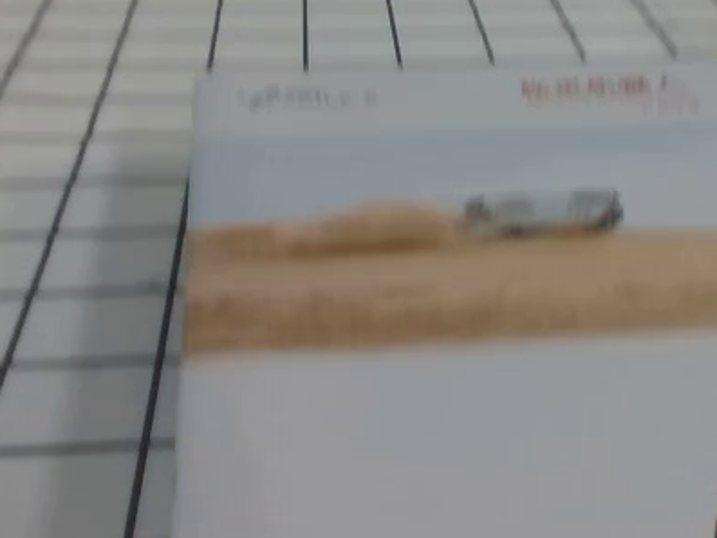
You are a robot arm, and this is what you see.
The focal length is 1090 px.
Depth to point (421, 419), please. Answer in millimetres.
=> 265 millimetres
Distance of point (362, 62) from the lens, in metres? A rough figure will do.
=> 0.56 metres
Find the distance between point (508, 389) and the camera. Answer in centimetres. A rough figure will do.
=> 27 centimetres
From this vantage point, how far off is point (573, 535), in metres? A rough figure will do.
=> 0.24 metres
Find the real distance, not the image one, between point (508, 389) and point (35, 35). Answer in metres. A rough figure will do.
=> 0.41 metres
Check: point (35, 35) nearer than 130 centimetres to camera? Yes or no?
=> Yes
